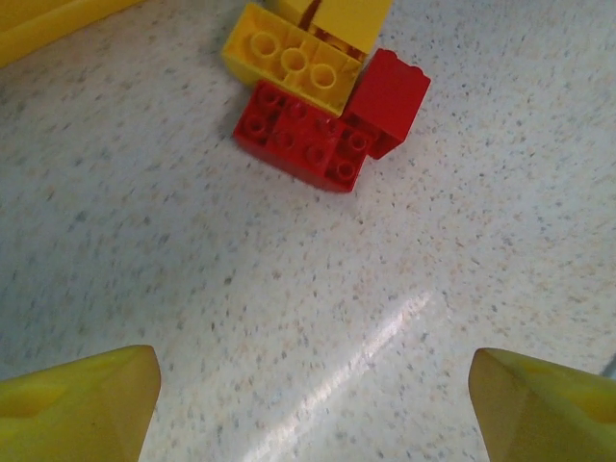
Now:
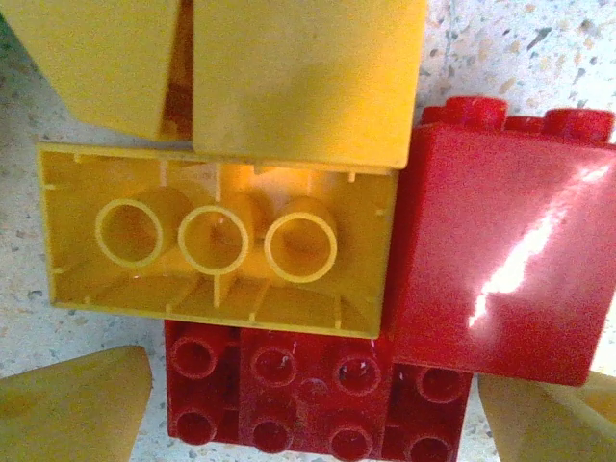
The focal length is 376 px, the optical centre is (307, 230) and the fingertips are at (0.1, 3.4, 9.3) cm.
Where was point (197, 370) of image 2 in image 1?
[267, 101]
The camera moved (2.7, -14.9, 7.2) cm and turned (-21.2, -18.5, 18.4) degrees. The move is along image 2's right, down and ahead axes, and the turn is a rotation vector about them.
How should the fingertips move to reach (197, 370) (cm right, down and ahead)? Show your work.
Match in image 1: (267, 101)
Lens distortion: small
With the camera's turn undone = (267, 101) rotated by (21.2, 18.5, -18.4) degrees = (320, -81)
Disparity in y = -81 − 370 = -451 px
Pixels from centre = -81 − 230 = -311 px
Depth = (focal length × move down − pixels from centre × move ahead) / disparity = (376 × (-14.9) − (-311) × 7.2) / (-451) = (-5602.4 − (-2239.2)) / (-451) = -3363.2 / (-451) = 7.5 cm
Right of the camera = (x − centre x) × depth / focal length = (197 − 307) × 7.5 / 376 = -2.2 cm
Down from the camera = (y − centre y) × depth / focal length = (370 − 230) × 7.5 / 376 = 2.8 cm
Offset = (right, down, depth) − fingertips = (-2.2, 2.8, 7.5) − (0.1, 3.4, 9.3) = (-2.3, -0.6, -1.8) cm
Would closing now pinch that exact spot? maybe
